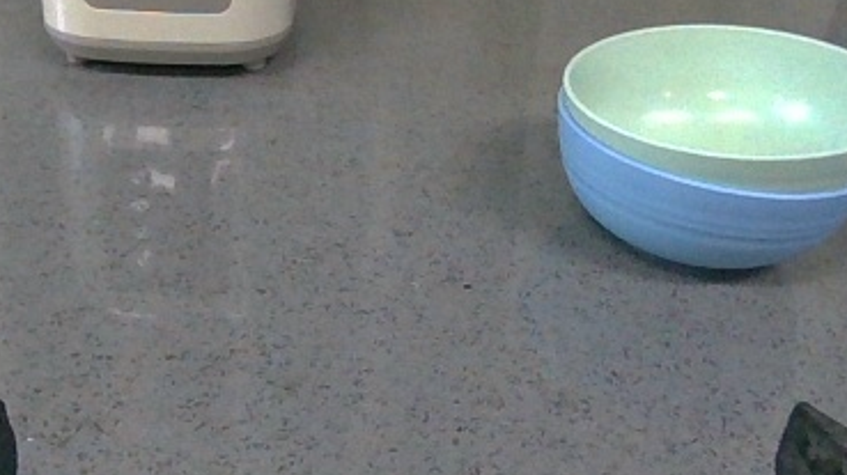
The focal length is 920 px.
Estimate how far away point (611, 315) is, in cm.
36.6
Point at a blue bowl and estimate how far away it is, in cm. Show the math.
Position in the image: (682, 219)
Edge pixels: (565, 167), (841, 225)
Size in the image = sqrt((841 - 565)**2 + (225 - 167)**2) = 282 px
Actual size ~ 11.0 cm
Distance = focal length * actual size / size in the image = 920 * 11.0 / 282 = 35.9 cm
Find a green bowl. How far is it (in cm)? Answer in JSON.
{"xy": [754, 108], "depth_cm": 43.4}
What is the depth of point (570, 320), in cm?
36.2
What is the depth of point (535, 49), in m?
0.62
